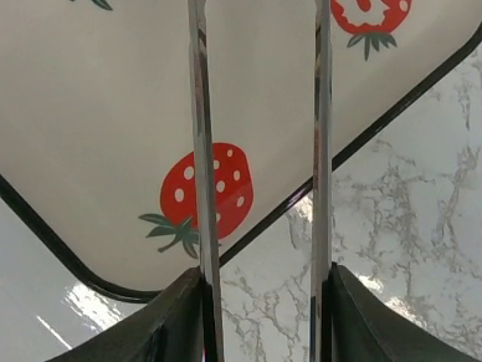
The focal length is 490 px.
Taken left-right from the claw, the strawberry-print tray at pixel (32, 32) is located 0.112 meters left.
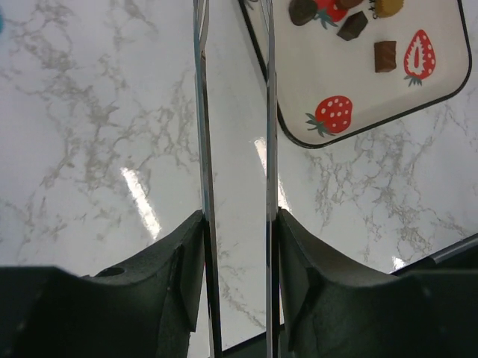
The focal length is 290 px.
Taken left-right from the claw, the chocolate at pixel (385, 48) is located 0.173 meters right.
